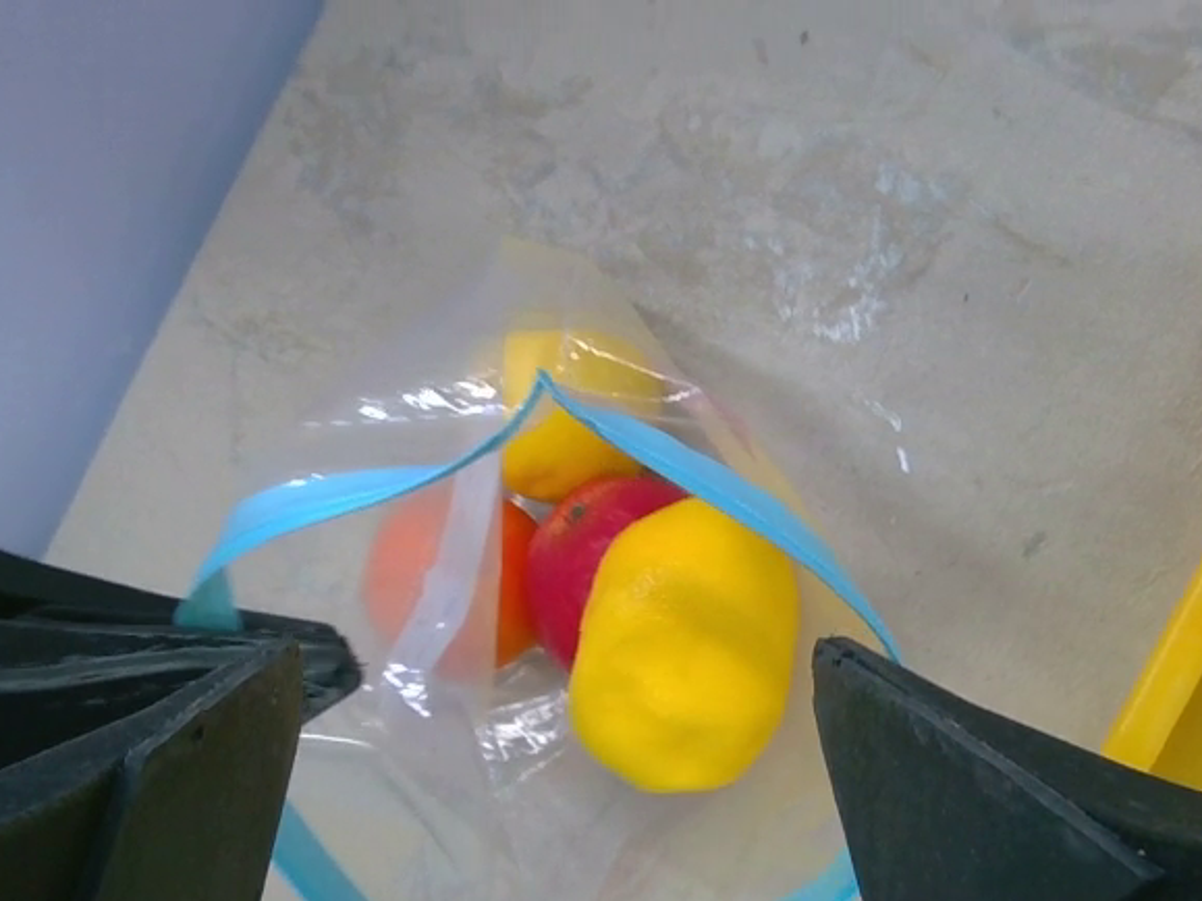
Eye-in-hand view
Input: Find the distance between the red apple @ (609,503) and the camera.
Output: About 30 centimeters
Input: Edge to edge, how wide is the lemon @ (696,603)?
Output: About 6 centimeters
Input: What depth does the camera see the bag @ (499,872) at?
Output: About 37 centimeters
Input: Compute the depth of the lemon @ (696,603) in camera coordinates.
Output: About 23 centimeters
